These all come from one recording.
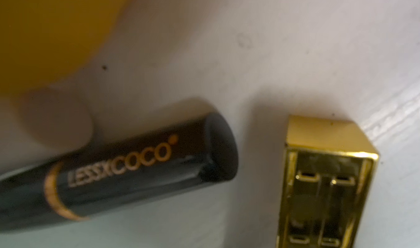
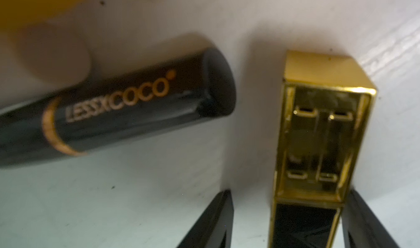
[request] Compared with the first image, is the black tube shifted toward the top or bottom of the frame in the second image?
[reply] Top
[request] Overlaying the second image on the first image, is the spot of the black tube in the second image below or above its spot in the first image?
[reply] Above
